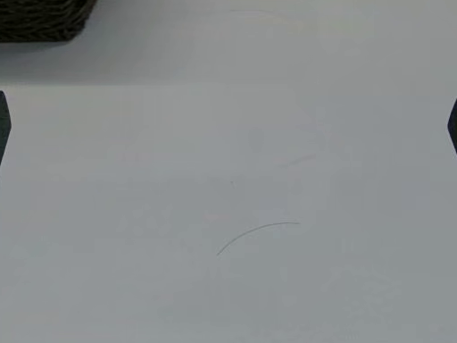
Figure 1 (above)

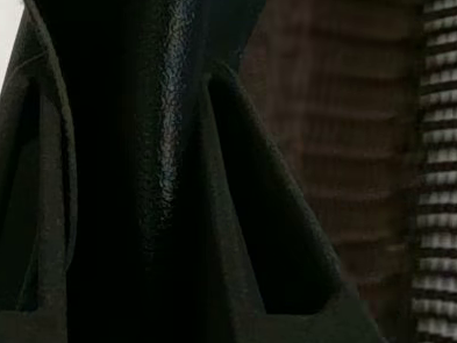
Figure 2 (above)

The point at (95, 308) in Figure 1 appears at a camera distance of 23.6 cm.
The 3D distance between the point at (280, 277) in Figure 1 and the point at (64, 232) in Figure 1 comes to 10.0 cm.
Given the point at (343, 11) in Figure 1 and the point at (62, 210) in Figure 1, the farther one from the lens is the point at (343, 11) in Figure 1.
